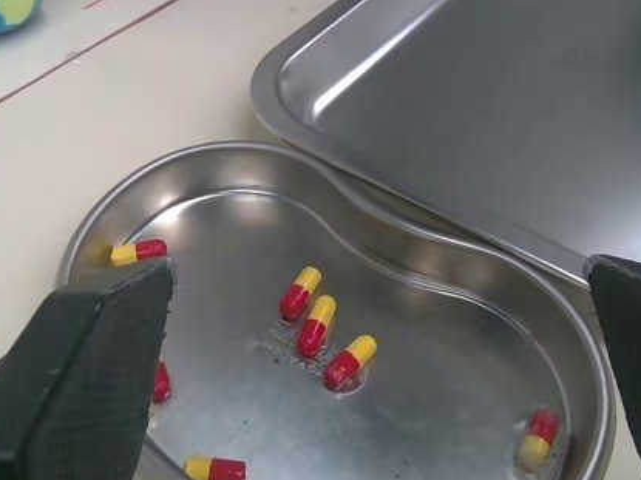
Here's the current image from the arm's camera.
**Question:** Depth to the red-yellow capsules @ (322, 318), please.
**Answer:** About 203 millimetres from the camera.

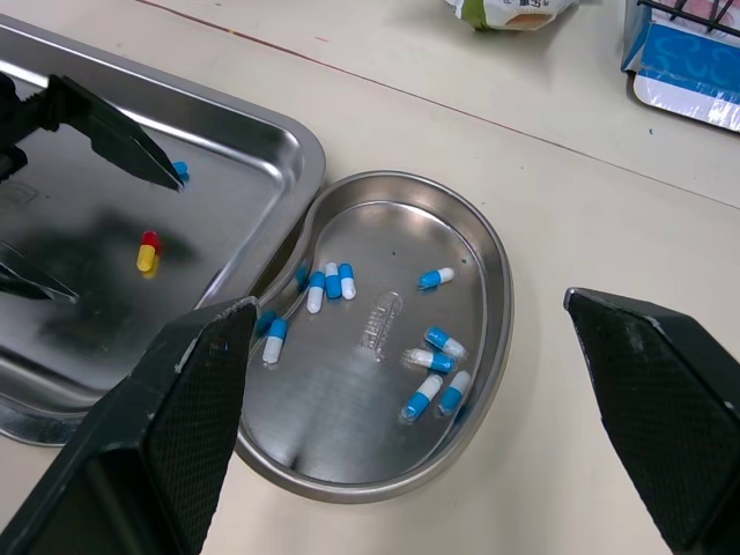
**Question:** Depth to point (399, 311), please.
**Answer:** About 232 millimetres from the camera.

